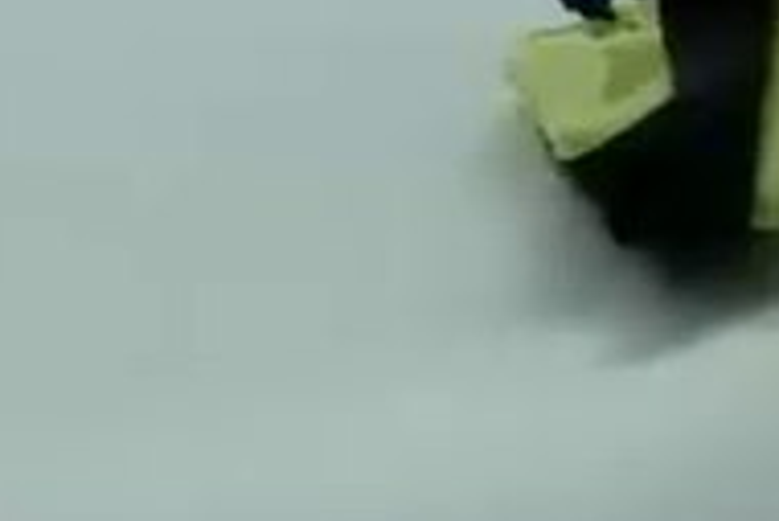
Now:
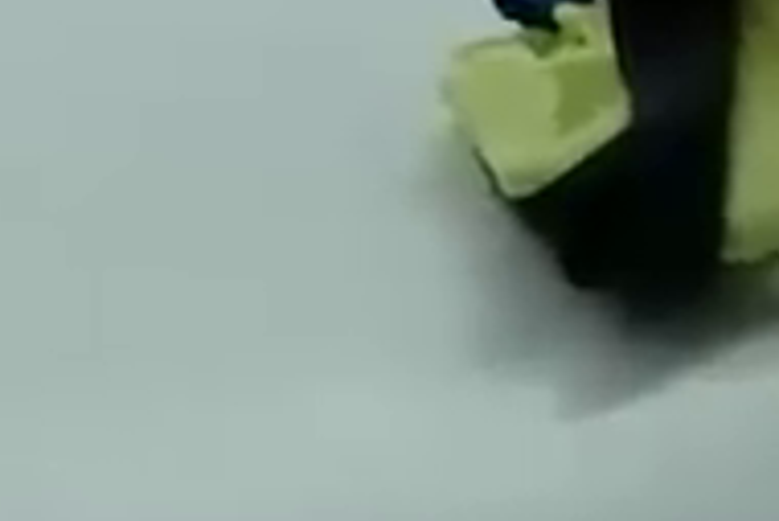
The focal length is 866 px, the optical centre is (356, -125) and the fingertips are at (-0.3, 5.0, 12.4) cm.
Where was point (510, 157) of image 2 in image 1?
[564, 125]
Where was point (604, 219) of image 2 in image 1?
[647, 184]
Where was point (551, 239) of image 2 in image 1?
[599, 202]
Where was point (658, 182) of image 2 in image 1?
[698, 153]
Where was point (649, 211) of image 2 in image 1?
[689, 180]
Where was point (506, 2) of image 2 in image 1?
out of view
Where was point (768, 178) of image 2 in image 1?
out of view
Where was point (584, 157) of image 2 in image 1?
[630, 125]
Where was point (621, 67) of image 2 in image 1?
[666, 47]
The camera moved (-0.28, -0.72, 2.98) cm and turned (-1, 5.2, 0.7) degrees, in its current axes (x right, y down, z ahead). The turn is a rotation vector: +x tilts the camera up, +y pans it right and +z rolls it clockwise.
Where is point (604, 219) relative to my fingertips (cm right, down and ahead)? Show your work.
Match in image 1: (647, 184)
Lens distortion: large, but it has little effect on this depth
With the camera's turn undone = (647, 184) rotated by (1, -5.2, -0.7) degrees = (564, 156)
Parallax in y = 156 - 219 = -63 px
Pixels from centre = 156 - (-125) = 281 px
Depth = (focal length * move down - pixels from centre * move ahead) / parallax = (866 * (-0.72) - 281 * 2.98) / (-63) = (-623.52 - 837.38) / (-63) = -1460.9 / (-63) = 23.2 cm
Right of the camera: about 7.3 cm
Down from the camera: about 10.1 cm
Offset = (right, down, depth) - fingertips = (7.3, 10.1, 23.2) - (-0.3, 5.0, 12.4) = (7.6, 5.1, 10.8) cm
Between the fingers? no
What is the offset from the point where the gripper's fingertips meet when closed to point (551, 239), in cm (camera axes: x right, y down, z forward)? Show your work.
Match in image 1: (599, 202)
Lens distortion: large, but it has little effect on this depth
With the camera's turn undone = (599, 202) rotated by (1, -5.2, -0.7) degrees = (519, 176)
Parallax in y = 176 - 239 = -63 px
Pixels from centre = 176 - (-125) = 301 px
Depth = (focal length * move down - pixels from centre * move ahead) / parallax = (866 * (-0.72) - 301 * 2.98) / (-63) = (-623.52 - 896.98) / (-63) = -1520.5 / (-63) = 24.1 cm
Right of the camera: about 5.9 cm
Down from the camera: about 11.0 cm
Offset = (right, down, depth) - fingertips = (5.9, 11.0, 24.1) - (-0.3, 5.0, 12.4) = (6.2, 6.0, 11.7) cm
Between the fingers? no
